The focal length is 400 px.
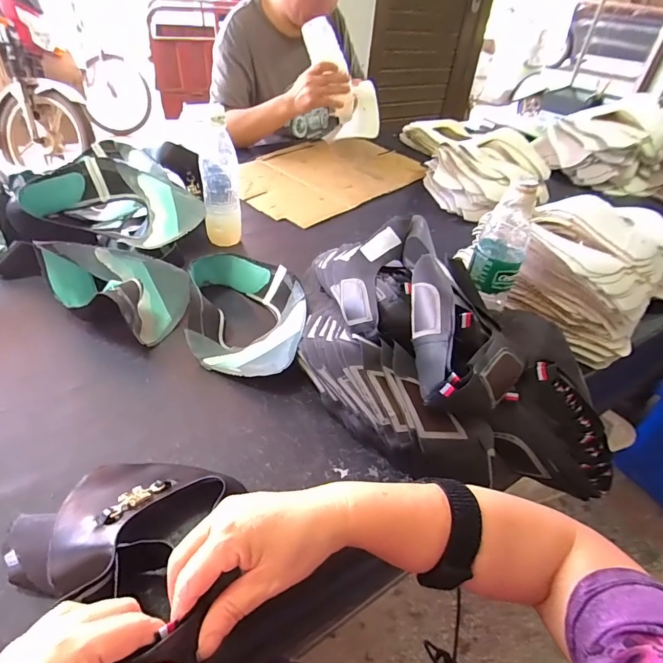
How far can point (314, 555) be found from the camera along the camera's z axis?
24.1cm

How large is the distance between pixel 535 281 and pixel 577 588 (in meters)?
0.436

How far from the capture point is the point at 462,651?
92.4 cm

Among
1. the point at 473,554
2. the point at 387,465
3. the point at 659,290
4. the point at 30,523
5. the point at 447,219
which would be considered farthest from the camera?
the point at 447,219

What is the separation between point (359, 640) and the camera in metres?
0.904

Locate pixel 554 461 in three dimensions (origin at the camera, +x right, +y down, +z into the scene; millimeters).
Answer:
(241, 141, 438)

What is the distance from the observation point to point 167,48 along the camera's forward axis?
2.206 meters

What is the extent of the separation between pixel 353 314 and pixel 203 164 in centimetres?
40.9

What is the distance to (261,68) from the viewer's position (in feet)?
3.637

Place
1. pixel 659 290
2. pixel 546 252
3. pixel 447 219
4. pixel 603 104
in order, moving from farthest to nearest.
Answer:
pixel 603 104 → pixel 447 219 → pixel 659 290 → pixel 546 252

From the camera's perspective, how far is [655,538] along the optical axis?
44.62 inches

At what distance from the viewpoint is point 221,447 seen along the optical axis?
43.5 cm

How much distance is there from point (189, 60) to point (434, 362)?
2.578 meters

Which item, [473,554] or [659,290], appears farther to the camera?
[659,290]

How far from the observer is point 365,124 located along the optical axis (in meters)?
1.093

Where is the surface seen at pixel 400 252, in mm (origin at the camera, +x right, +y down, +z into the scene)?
(92, -105, 538)

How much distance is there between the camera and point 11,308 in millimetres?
602

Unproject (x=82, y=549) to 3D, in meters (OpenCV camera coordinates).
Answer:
(-0.194, 0.170, 0.315)

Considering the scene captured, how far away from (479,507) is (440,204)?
0.824 metres

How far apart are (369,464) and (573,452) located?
0.727 ft

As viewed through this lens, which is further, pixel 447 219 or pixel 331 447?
pixel 447 219

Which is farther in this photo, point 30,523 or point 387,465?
point 387,465

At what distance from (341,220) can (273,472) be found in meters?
0.615
